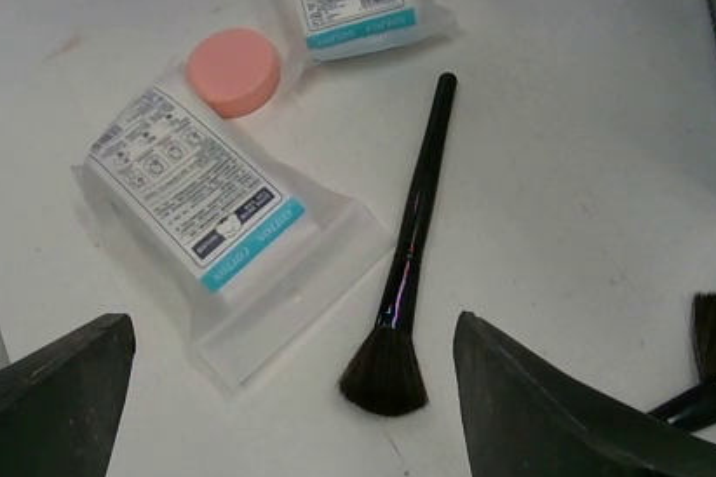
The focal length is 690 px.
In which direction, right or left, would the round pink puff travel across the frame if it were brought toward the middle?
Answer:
Right.
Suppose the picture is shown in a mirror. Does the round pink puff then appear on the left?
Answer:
No.
